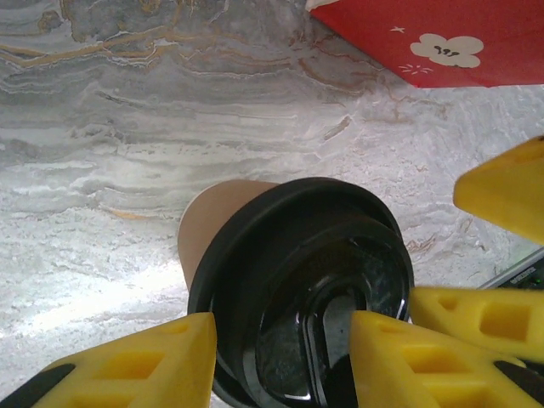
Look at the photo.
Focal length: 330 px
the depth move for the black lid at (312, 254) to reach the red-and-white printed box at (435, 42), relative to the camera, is farther
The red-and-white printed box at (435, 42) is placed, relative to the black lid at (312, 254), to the right in this shot.
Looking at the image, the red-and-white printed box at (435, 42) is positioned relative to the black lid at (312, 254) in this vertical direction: up.
